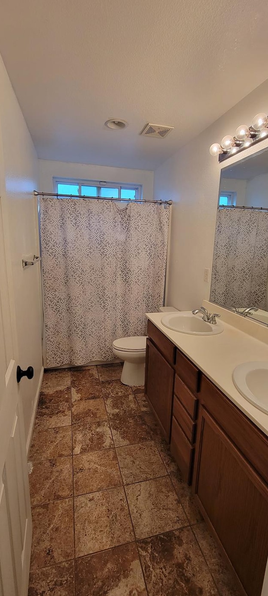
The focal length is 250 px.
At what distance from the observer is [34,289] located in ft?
6.98

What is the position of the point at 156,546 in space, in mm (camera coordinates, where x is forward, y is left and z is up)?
(1163, -103, -1158)

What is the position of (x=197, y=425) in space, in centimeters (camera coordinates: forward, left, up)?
(123, -32, -63)

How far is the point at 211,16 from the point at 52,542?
2382 millimetres

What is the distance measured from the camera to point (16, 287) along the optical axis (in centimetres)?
138

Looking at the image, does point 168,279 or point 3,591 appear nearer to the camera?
point 3,591

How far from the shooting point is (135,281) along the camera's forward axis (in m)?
2.72

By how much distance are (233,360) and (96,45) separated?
163cm

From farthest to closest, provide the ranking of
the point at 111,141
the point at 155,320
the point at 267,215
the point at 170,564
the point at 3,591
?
the point at 111,141 > the point at 155,320 > the point at 267,215 > the point at 170,564 > the point at 3,591

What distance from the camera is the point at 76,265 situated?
2.53m

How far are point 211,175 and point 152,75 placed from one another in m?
0.78

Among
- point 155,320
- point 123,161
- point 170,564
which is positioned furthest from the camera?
point 123,161

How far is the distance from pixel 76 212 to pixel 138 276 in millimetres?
911

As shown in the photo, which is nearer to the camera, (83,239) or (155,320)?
(155,320)

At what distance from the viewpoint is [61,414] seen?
2024 mm

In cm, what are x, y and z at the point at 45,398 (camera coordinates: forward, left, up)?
(221, 79, -90)

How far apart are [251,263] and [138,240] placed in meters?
1.34

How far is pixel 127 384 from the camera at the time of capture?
8.05 ft

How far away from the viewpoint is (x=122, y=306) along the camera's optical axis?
2.77m

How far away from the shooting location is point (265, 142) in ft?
4.56

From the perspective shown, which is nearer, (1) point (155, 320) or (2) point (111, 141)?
(1) point (155, 320)

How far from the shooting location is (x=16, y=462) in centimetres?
89

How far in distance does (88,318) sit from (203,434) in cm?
176
